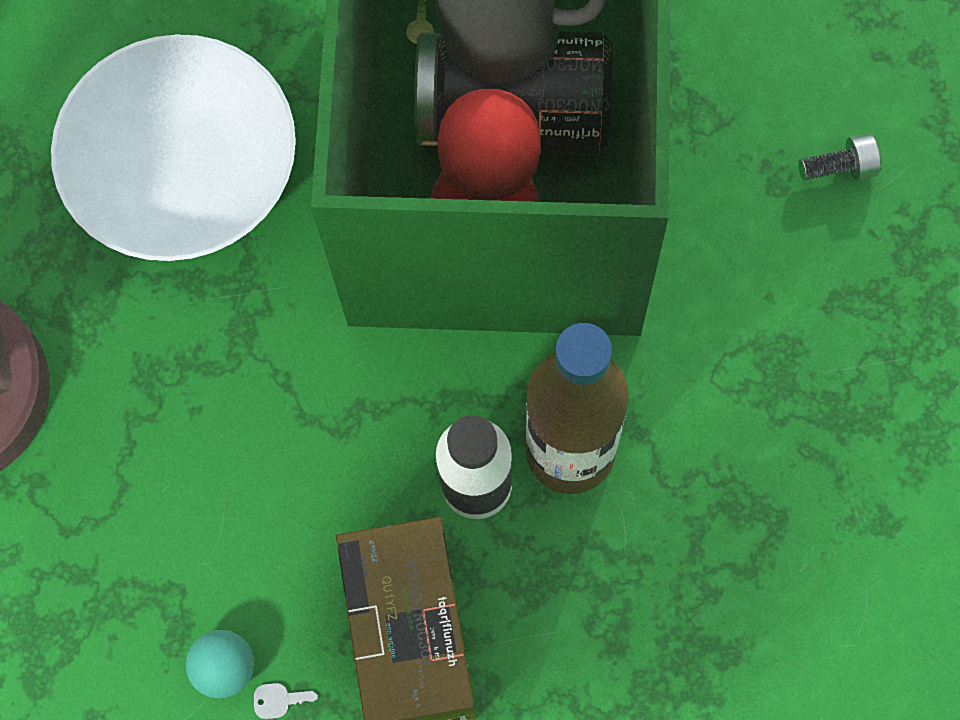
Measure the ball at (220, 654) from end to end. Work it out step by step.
Real size ≈ 4.1 cm
Edges: (220, 630), (220, 697)
Size in pixels = 697 - 630 = 67 px
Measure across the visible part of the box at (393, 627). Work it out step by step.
Real size ≈ 6.6 cm
Edges: (351, 635), (458, 617)
Size in pixels = √((458 - 351)² + (635 - 617)²) = 109 px
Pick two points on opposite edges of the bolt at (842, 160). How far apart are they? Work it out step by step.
Real size ≈ 5.6 cm
Edges: (799, 170), (880, 153)
Size in pixels = √((880 - 799)² + (170 - 153)²) = 83 px
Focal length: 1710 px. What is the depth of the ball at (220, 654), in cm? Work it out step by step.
Depth = focal length · real size / size in pixels = 1710 · 4.1 / 67 = 104.6 cm
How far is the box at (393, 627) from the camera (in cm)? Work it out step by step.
Depth = focal length · real size / size in pixels = 1710 · 6.6 / 109 = 103.5 cm
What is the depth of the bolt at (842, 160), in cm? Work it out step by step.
Depth = focal length · real size / size in pixels = 1710 · 5.6 / 83 = 115.4 cm
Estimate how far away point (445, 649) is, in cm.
103.0
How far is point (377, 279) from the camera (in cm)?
107.2
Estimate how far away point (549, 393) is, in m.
0.98
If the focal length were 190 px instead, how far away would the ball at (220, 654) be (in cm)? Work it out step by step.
Depth = focal length · real size / size in pixels = 190 · 4.1 / 67 = 11.6 cm
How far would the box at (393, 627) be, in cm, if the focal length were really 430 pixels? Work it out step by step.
Depth = focal length · real size / size in pixels = 430 · 6.6 / 109 = 26.0 cm
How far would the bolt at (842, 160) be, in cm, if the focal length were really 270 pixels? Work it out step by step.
Depth = focal length · real size / size in pixels = 270 · 5.6 / 83 = 18.2 cm
